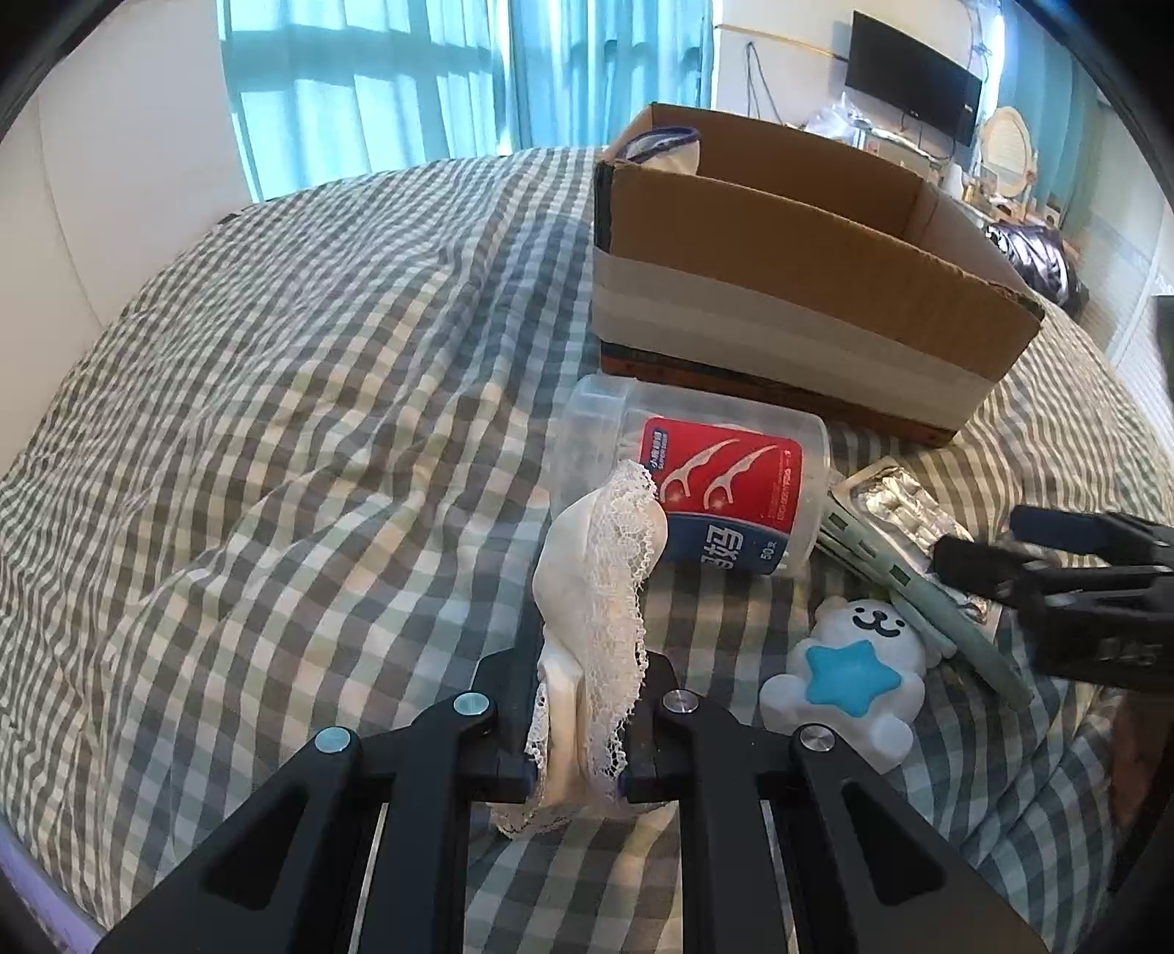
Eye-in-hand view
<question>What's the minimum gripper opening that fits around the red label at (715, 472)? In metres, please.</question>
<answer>My estimate is 0.03 m.</answer>
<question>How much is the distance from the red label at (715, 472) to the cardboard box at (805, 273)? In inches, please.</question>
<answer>About 4 in.</answer>
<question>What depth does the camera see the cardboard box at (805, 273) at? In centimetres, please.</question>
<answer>I'd estimate 14 cm.</answer>
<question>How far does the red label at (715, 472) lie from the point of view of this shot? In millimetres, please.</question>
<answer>Maybe 126 mm.</answer>
